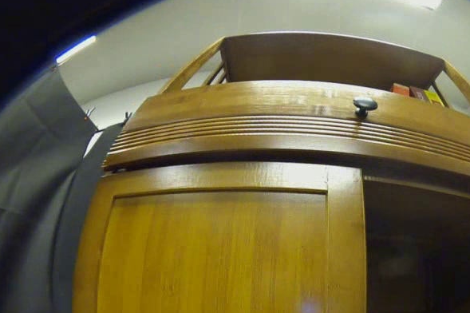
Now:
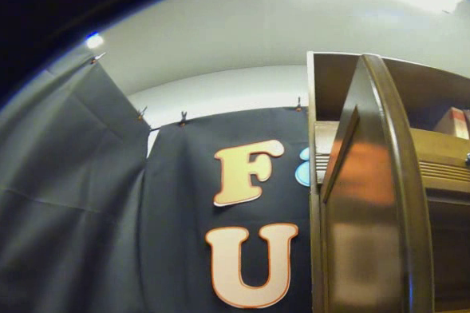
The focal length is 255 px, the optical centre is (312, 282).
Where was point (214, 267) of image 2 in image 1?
hidden
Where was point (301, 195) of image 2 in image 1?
hidden
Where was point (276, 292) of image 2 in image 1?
hidden
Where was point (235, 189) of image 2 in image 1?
hidden
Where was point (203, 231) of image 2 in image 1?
hidden
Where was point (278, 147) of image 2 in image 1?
hidden
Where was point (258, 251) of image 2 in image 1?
hidden
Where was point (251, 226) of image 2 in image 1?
hidden
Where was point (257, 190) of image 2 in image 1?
hidden
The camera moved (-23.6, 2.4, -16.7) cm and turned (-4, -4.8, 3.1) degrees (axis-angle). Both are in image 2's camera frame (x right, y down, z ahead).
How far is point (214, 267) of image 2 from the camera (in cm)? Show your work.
In image 1: hidden, so can't triangulate
Depth ≈ 87.3 cm
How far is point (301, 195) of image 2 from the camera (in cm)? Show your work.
In image 1: hidden, so can't triangulate
Depth ≈ 85.7 cm
